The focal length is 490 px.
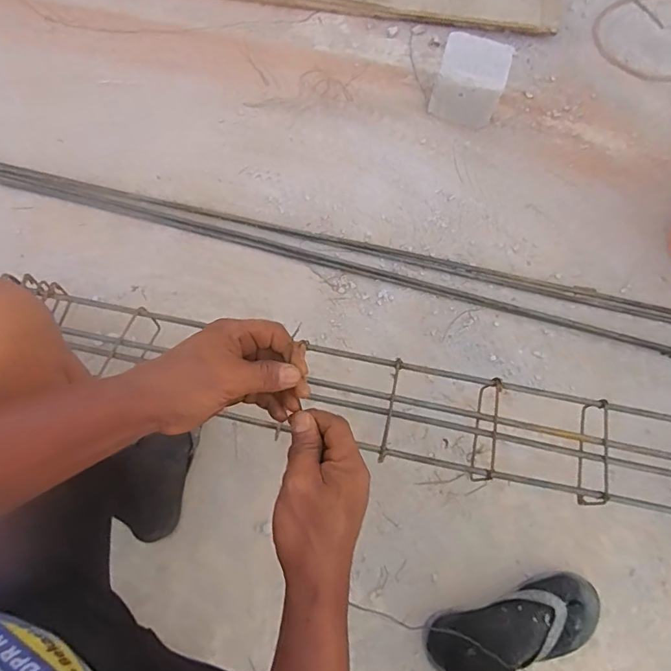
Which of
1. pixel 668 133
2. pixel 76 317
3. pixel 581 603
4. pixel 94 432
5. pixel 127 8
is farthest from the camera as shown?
pixel 127 8

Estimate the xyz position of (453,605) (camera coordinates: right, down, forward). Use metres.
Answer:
(0.183, 0.418, 0.765)

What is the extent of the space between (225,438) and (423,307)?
1.422 ft

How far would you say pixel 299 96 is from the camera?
3.593ft

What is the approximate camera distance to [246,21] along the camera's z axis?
3.834 ft

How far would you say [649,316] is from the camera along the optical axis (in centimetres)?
94.1

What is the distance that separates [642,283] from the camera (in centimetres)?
96.7

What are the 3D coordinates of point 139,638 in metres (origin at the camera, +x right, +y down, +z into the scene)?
(-0.188, 0.289, 0.471)

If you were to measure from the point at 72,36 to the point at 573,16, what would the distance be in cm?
121.9

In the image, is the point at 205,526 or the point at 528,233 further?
the point at 528,233

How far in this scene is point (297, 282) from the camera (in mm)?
935

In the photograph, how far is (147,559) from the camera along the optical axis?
0.779 metres

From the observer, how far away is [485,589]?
77.8 cm

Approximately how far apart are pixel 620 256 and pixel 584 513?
512 millimetres

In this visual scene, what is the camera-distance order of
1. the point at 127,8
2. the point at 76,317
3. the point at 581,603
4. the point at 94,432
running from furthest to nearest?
the point at 127,8 > the point at 76,317 > the point at 581,603 > the point at 94,432

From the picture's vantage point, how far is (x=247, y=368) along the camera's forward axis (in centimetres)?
37.2

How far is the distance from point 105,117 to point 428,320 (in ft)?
2.794

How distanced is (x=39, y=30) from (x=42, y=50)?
0.066m

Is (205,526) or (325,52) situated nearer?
(205,526)

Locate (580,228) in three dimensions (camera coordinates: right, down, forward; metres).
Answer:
(0.502, -0.220, 1.009)

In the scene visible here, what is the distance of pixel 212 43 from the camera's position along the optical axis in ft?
3.730

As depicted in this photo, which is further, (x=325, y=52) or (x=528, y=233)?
(x=325, y=52)

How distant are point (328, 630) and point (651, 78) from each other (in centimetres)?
137.4
